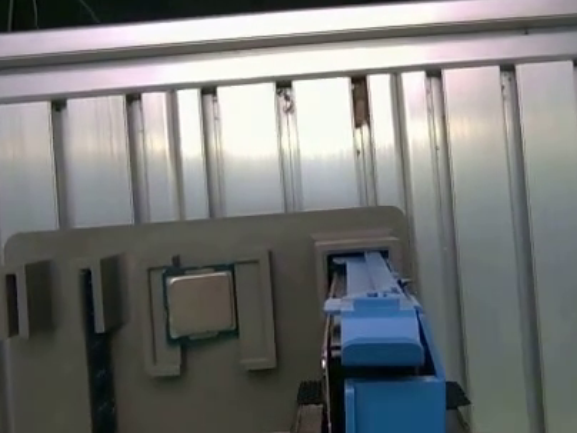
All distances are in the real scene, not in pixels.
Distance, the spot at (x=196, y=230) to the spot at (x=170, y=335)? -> Around 53mm
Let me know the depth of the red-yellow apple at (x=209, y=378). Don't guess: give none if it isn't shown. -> none
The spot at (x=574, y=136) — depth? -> Around 290mm
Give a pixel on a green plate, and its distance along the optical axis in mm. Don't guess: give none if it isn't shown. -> none
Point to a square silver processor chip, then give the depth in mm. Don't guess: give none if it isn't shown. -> (x=202, y=300), 288mm
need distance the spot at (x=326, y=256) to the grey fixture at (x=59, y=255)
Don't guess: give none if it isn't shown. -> Around 140mm
